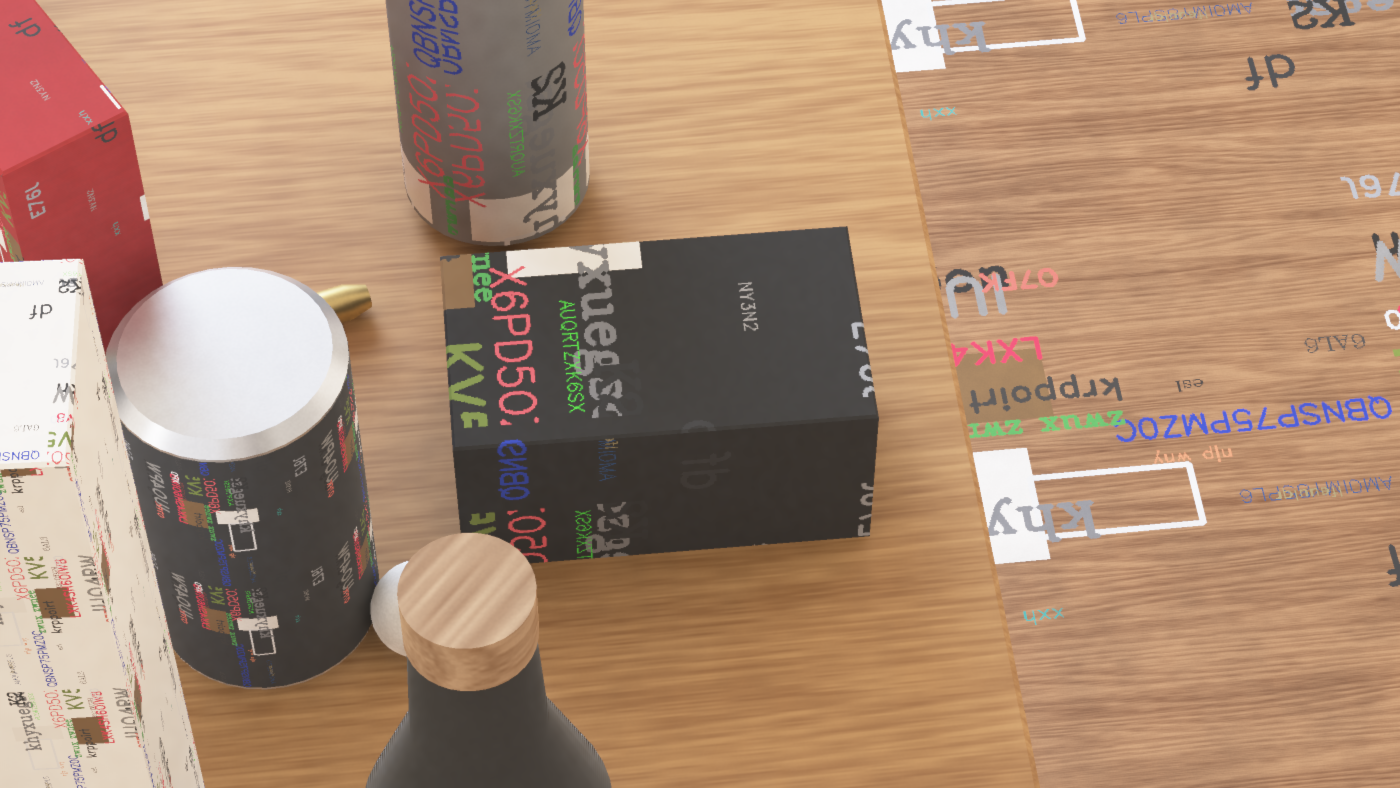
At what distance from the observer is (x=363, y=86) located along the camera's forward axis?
110.7 cm

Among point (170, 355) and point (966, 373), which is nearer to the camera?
point (170, 355)

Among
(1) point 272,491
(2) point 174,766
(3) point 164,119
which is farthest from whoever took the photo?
(3) point 164,119

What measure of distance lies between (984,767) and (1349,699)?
942 millimetres

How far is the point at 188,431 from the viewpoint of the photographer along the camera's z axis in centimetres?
86.8

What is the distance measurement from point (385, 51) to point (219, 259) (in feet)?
0.340

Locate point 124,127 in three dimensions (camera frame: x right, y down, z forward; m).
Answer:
(-0.153, -0.071, 0.872)

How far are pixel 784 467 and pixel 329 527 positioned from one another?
138mm

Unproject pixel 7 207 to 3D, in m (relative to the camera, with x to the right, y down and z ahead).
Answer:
(-0.183, -0.049, 0.868)

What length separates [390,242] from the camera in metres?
1.066

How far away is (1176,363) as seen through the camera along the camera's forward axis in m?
1.988

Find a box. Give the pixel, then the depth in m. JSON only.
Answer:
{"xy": [661, 394], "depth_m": 0.952}

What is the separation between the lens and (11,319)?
666 millimetres

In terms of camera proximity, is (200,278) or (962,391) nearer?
(200,278)

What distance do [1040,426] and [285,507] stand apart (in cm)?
111.3

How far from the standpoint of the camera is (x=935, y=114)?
2.109 m

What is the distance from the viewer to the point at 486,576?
2.328ft

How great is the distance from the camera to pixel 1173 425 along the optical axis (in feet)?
6.429
